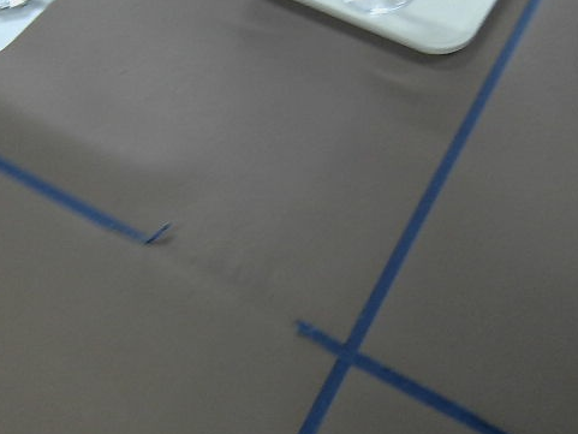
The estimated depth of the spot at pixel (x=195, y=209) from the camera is 42.0 cm.
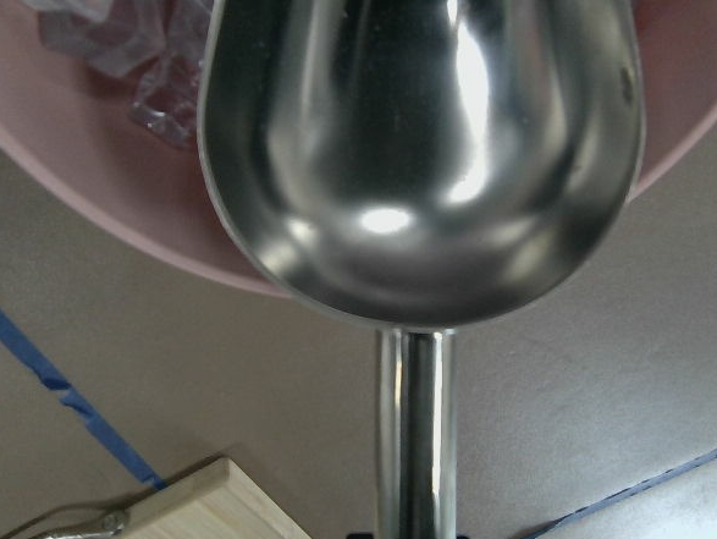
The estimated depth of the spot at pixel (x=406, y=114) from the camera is 12.8 cm.
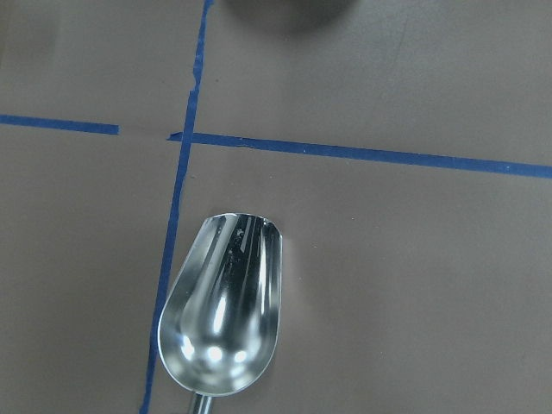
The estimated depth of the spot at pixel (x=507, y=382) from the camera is 31.9 cm.
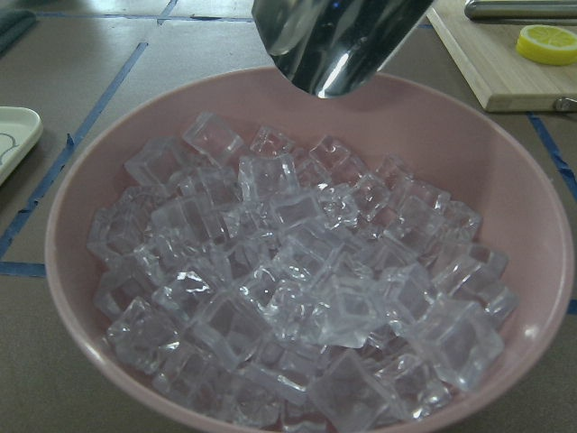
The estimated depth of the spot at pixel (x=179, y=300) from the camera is 17.3 cm.
